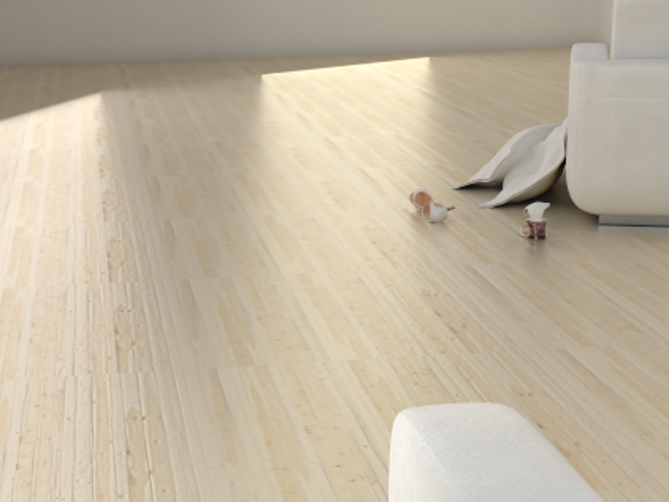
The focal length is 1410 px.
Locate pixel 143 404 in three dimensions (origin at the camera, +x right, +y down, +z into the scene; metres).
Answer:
(-0.44, 0.36, 3.23)

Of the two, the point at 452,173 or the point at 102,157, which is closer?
the point at 452,173

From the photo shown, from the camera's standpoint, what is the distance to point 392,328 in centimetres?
382

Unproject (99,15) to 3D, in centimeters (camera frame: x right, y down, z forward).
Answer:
(-180, -180, 1072)

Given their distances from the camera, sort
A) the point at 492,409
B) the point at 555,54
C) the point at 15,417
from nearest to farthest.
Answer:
the point at 492,409 < the point at 15,417 < the point at 555,54

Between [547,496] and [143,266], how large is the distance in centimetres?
331

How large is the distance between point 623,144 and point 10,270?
211 centimetres

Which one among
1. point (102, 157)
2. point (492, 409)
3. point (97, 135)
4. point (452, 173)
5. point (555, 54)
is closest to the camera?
point (492, 409)

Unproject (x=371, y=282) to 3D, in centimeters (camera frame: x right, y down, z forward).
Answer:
(11, 10, 430)

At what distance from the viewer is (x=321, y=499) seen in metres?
2.70

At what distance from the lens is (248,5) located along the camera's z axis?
1090 cm

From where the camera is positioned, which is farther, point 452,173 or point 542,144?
point 452,173

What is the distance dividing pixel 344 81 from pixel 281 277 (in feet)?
17.0

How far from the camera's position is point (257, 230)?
5019mm

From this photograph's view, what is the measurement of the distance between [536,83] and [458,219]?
4.18 metres

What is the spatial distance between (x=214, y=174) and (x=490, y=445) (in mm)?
4745

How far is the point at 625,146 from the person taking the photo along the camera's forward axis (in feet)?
16.0

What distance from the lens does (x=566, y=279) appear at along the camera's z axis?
4321mm

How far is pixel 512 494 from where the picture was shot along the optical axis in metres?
1.30

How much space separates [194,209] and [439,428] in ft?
13.0

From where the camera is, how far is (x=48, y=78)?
9810 millimetres

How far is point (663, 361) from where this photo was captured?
11.6 feet

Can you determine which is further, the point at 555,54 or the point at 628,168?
the point at 555,54
